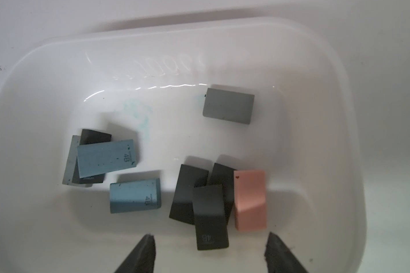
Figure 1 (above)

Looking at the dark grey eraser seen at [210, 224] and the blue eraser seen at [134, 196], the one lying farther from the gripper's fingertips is the blue eraser.
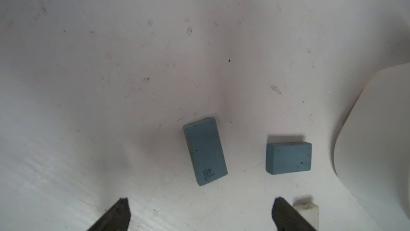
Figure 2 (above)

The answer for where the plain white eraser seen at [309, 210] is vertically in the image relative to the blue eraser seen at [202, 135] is down.
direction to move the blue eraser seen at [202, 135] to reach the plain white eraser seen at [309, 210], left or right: right
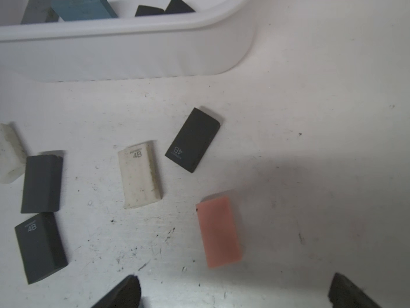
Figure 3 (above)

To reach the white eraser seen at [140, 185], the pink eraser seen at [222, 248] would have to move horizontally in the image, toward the left.
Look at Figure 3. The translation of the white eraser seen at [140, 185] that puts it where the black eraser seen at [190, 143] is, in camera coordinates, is 1.5 inches right, 1.2 inches up and 0.1 inches forward.
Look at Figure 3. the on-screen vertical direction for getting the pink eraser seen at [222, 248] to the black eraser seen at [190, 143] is up
